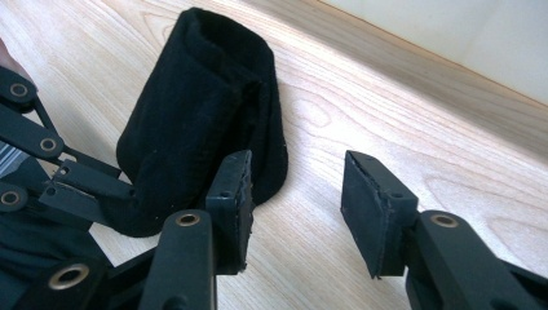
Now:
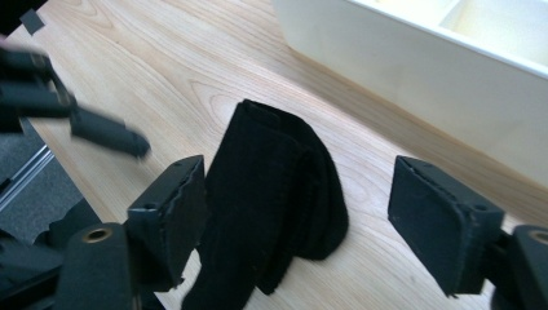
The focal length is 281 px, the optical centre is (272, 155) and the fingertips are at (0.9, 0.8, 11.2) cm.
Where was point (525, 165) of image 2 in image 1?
[507, 69]
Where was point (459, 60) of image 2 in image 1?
out of view
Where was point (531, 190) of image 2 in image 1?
[514, 104]
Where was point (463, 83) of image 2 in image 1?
out of view
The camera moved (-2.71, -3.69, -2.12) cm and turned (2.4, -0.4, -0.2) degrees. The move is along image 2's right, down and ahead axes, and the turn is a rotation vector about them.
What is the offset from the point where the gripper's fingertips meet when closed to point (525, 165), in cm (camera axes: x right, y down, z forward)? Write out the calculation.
In image 1: (507, 69)
Lens distortion: small
Corrected for the turn = (507, 69) rotated by (-2.4, 0.4, 0.2) degrees = (508, 82)
Shift in y = 82 − 165 = -83 px
Pixels from centre = 82 − 155 = -73 px
Depth = (focal length × move down − pixels from centre × move ahead) / shift = (281 × (-3.69) − (-73) × (-2.12)) / (-83) = (-1036.89 − 154.76) / (-83) = -1191.65 / (-83) = 14.4 cm
Right of the camera = (x − centre x) × depth / focal length = (525 − 272) × 14.4 / 281 = 13.0 cm
Down from the camera = (y − centre y) × depth / focal length = (165 − 155) × 14.4 / 281 = 0.5 cm
From the fingertips = (right, down, depth) − fingertips = (13.0, 0.5, 14.4) − (0.9, 0.8, 11.2) = (12.1, -0.3, 3.2) cm
Between the fingers? no
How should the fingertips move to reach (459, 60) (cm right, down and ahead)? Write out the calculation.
In image 1: out of view, so can't triangulate
Depth ≈ 11.7 cm
Right of the camera = (x − centre x) × depth / focal length = (459 − 272) × 11.7 / 281 = 7.8 cm
Down from the camera = (y − centre y) × depth / focal length = (60 − 155) × 11.7 / 281 = -4.0 cm
From the fingertips = (right, down, depth) − fingertips = (7.8, -4.0, 11.7) − (0.9, 0.8, 11.2) = (6.9, -4.8, 0.5) cm
Between the fingers? no
